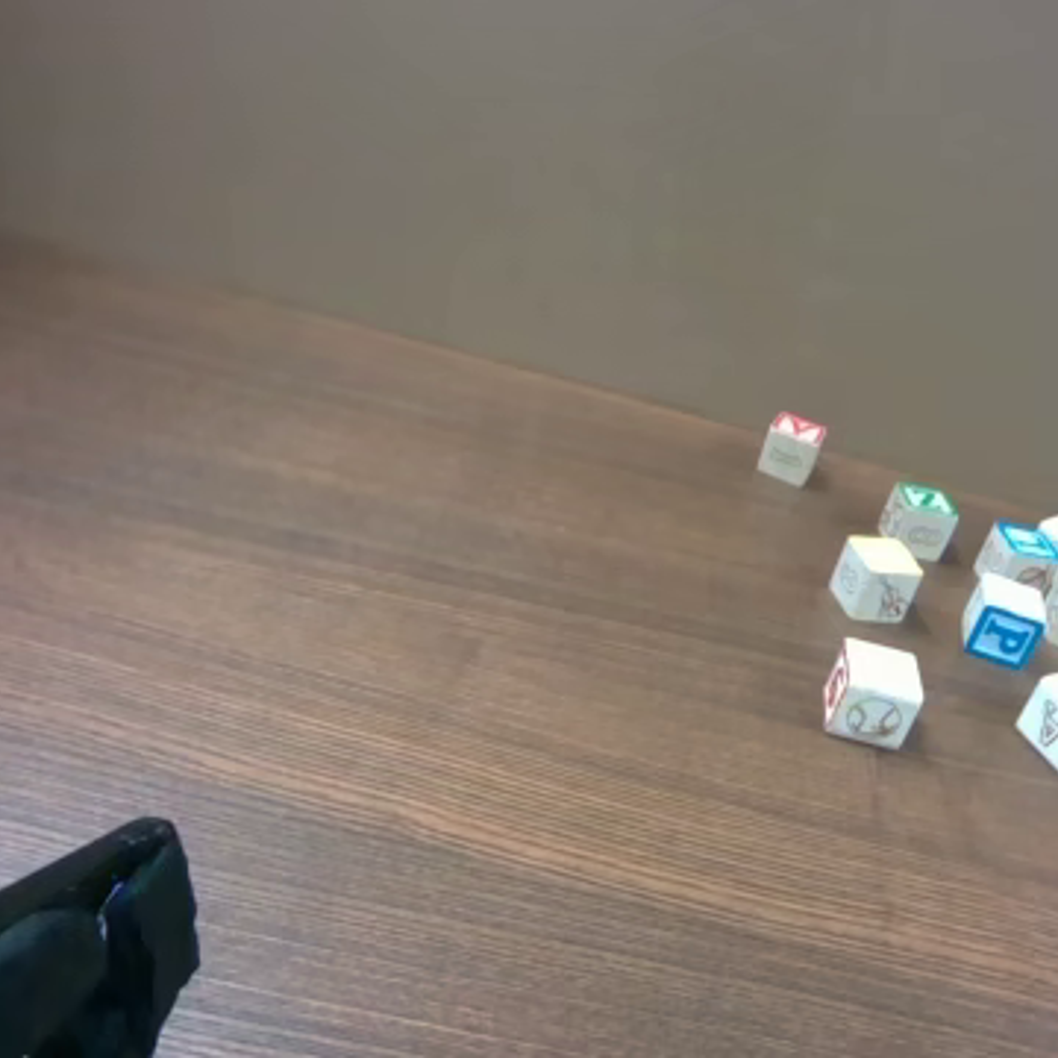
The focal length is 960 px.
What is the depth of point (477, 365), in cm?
60.6
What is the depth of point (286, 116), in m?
0.552
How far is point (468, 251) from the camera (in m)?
0.580
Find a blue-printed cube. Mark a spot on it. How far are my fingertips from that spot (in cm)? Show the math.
Where the fingertips would meet: pixel (654, 869), depth ≈ 9.5 cm
Blue-printed cube: pixel (1000, 630), depth ≈ 45.2 cm
Ahead = object depth − fingertip depth = 45.2 − 9.5 = 35.7 cm
Right of the fingertips ≈ 16.0 cm
Down from the fingertips ≈ 1.3 cm
Straight-line distance = √(ahead² + right² + down²) = √(35.7² + 16.0² + 1.3²) = 39.1 cm
